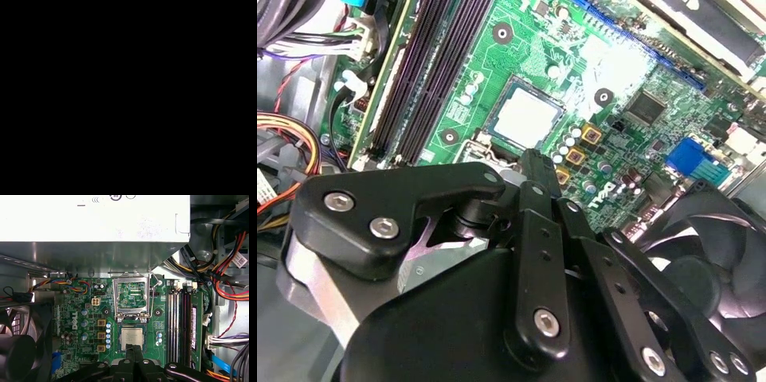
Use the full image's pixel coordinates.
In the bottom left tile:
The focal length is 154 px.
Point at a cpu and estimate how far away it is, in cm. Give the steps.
Pixel: (132, 338)
Endpoints: (120, 338), (143, 338)
Size in the image = 143 − 120 = 23 px
Physical size ≈ 3.4 cm
Depth = focal length × physical size ÷ size in the image = 154 × 3.4 ÷ 23 = 22.8 cm
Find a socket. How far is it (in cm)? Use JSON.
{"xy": [132, 324], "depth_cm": 22.3}
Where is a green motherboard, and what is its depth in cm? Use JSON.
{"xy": [74, 312], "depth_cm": 22.7}
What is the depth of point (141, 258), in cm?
12.8
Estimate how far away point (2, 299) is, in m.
0.117
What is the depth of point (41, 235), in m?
0.085
